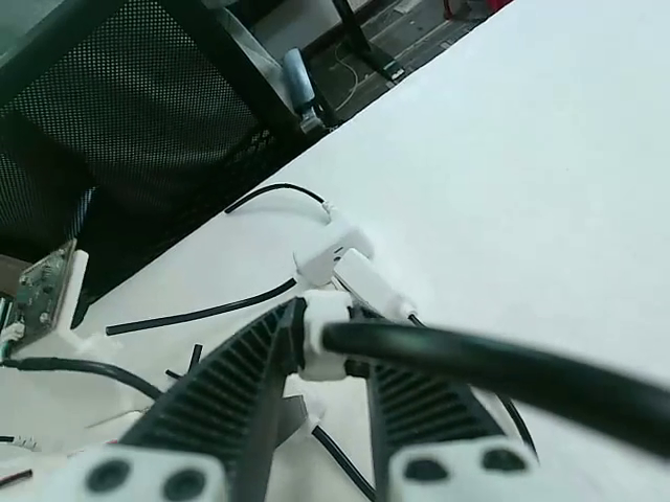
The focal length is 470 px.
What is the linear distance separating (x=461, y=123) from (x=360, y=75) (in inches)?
66.91

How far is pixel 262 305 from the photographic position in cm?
35.0

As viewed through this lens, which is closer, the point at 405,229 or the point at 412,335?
the point at 412,335

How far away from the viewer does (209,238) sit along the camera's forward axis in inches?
17.10

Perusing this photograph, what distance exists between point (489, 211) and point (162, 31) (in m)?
0.47

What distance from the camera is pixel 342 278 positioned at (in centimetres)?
29.7

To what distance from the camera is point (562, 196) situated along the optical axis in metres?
0.29

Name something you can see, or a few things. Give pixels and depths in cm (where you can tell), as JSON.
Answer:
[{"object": "mesh chair", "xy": [126, 115]}, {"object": "white two-prong plug", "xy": [325, 340]}, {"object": "white sockets", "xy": [351, 267], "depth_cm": 29.7}]

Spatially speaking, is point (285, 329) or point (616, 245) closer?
point (285, 329)

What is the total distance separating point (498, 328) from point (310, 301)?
16.3 centimetres

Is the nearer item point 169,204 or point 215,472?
point 215,472

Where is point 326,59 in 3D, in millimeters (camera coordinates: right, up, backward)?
(-79, 881, -2167)

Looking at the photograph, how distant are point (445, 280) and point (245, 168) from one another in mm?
542

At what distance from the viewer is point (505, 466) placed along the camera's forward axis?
76mm

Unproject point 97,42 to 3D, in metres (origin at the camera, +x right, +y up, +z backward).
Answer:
(-0.278, 0.237, -0.537)

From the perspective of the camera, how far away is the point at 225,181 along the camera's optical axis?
765mm

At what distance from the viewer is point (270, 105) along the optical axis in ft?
2.29

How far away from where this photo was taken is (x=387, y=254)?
324mm
